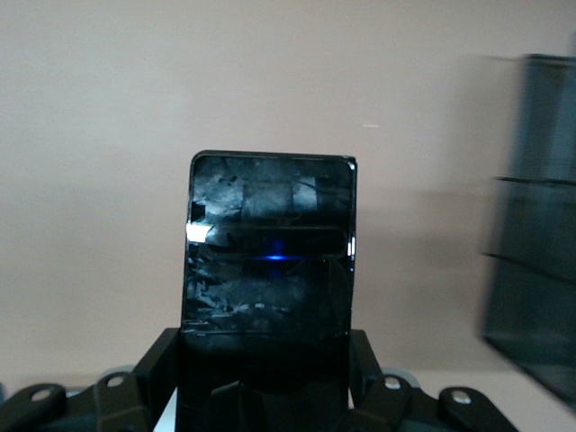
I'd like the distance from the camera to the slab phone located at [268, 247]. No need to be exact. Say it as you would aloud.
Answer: fifteen centimetres
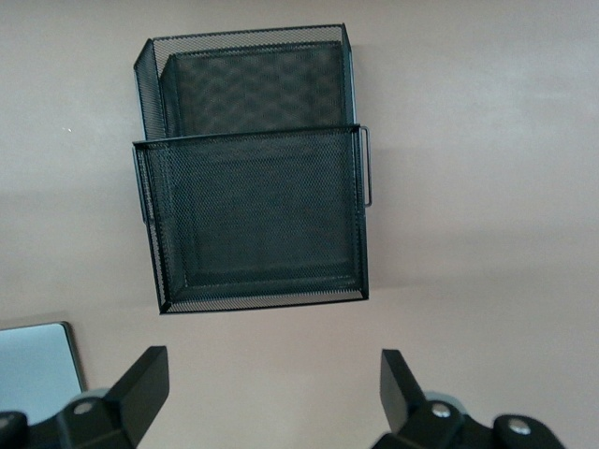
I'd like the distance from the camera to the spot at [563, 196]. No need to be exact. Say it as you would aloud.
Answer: fifty-five centimetres
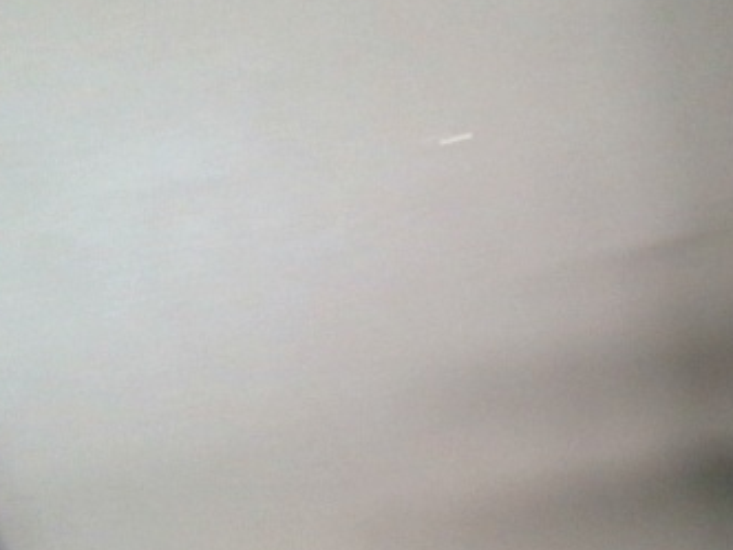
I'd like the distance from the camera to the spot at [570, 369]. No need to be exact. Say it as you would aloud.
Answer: thirty-eight centimetres
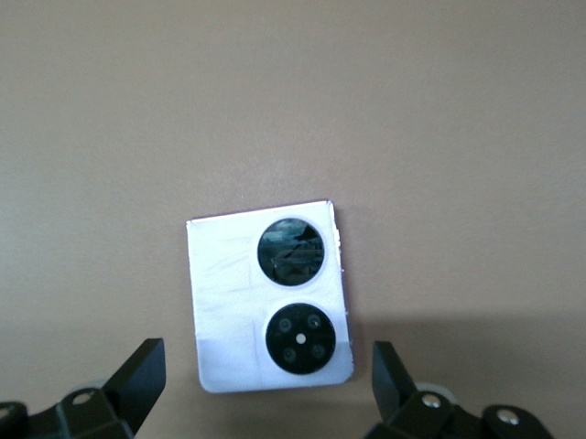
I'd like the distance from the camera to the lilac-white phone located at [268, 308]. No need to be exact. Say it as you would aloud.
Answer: seventeen centimetres
